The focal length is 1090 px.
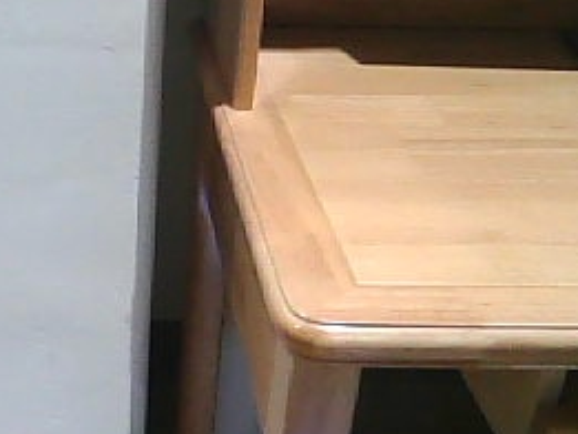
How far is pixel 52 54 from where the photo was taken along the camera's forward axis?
2.473 feet

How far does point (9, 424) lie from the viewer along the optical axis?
0.880 m

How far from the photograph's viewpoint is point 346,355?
552mm

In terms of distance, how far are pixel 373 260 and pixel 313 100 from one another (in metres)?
0.251

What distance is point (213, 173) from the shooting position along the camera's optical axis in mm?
817

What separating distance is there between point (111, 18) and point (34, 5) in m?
0.053

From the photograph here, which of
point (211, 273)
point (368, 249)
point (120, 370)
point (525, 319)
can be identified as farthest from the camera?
point (211, 273)

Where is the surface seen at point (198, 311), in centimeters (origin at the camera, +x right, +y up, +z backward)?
(-8.7, -9.2, -106.3)

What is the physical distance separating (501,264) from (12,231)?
1.214 ft

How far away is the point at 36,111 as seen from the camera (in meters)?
0.769

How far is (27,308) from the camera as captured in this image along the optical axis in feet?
2.743

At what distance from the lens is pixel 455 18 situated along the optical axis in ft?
3.372

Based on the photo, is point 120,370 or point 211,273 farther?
point 211,273

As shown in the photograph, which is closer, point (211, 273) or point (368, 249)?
point (368, 249)

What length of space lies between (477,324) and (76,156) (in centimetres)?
34.8

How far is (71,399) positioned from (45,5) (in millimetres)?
326

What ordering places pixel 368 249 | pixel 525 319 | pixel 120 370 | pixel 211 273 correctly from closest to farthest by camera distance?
pixel 525 319, pixel 368 249, pixel 120 370, pixel 211 273

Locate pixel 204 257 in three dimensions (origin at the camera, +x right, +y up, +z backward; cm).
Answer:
(-7.4, -3.6, -97.3)

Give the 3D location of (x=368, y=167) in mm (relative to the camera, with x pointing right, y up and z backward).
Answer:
(51, 32, -731)

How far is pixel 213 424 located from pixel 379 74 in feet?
1.283

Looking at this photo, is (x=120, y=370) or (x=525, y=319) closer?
(x=525, y=319)

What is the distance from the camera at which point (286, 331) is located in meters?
0.554

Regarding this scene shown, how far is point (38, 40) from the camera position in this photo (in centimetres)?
74.7
